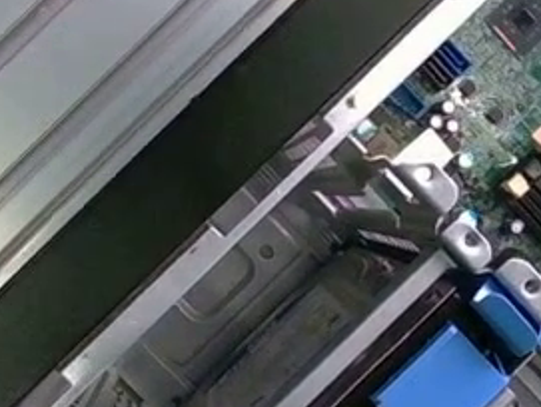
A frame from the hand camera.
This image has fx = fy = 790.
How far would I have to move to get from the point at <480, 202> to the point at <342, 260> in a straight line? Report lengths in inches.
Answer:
2.5in or so.
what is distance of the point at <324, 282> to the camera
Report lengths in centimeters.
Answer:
Depth: 29.1cm.
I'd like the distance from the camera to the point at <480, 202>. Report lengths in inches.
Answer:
The depth is 12.7in.
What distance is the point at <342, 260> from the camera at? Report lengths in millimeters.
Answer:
It's 304mm away.
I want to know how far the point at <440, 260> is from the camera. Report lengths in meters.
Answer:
Its depth is about 0.182m.
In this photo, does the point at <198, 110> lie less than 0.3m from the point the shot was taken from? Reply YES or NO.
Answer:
YES
